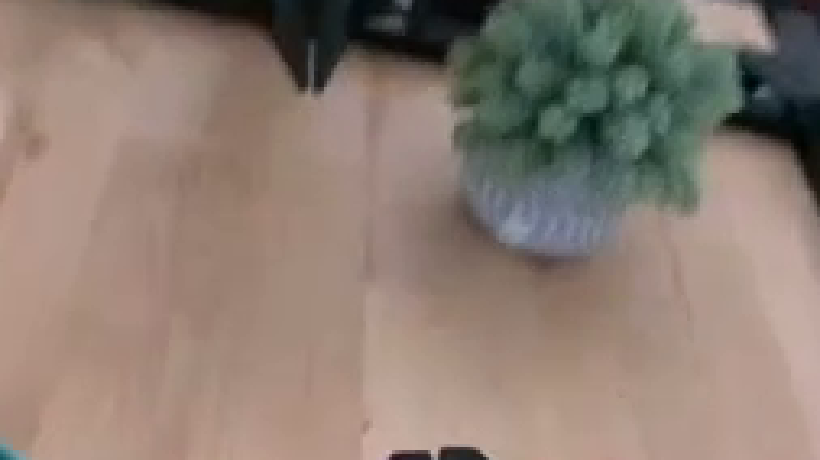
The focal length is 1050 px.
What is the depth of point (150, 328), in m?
0.48
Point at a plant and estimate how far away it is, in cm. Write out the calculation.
Pixel: (594, 92)
Edge pixels: (456, 50), (723, 117)
Size in the image = √((723 - 456)² + (117 - 50)²) = 275 px
True size ≈ 13.6 cm
Distance from the camera = focal length × true size / size in the image = 1050 × 13.6 / 275 = 51.9 cm
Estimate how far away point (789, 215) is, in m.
0.65
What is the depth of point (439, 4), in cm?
67.7
